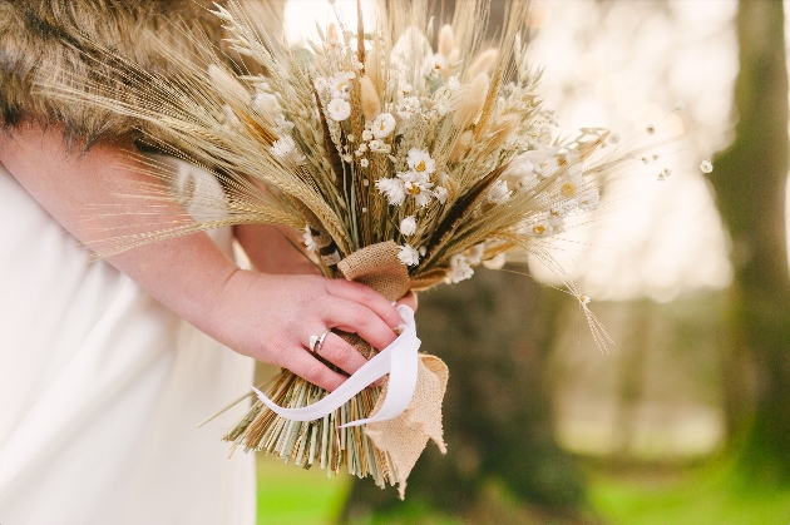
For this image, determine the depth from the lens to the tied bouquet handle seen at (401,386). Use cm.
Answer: It's about 75.7 centimeters away.
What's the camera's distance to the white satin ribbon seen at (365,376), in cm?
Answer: Its depth is about 79.1 centimeters.
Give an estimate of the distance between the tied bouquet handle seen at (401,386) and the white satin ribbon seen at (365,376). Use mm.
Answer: 46 millimeters
